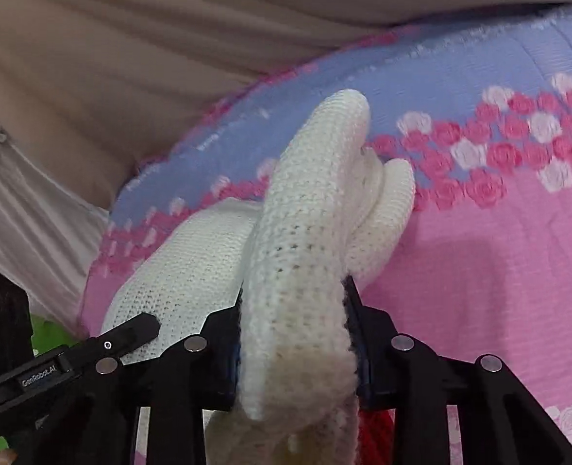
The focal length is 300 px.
- the spot at pixel (134, 399) z distance from camera (cm): 6.9
- est. distance the spot at pixel (541, 112) to the spot at pixel (240, 193) (cm): 37.7
- the spot at pixel (455, 261)-to-spot at pixel (352, 2) depth gap (cm): 10.5
